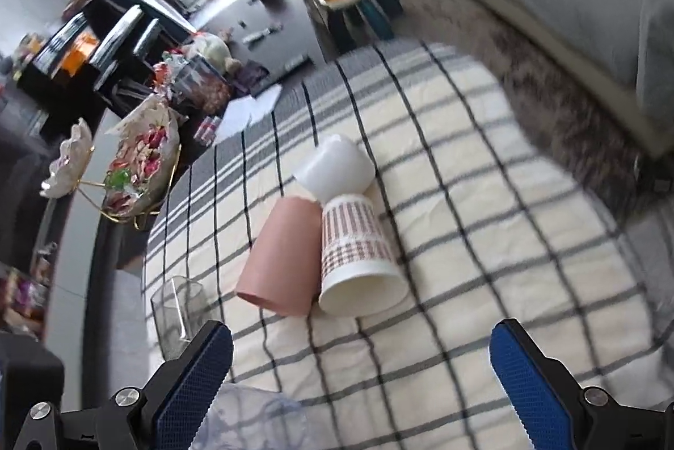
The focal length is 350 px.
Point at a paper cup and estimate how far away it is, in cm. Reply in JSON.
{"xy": [363, 282], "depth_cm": 26.8}
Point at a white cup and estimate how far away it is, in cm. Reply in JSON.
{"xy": [338, 169], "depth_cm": 32.2}
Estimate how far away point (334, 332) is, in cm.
31.6
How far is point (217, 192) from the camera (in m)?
0.488
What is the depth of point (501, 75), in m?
0.950
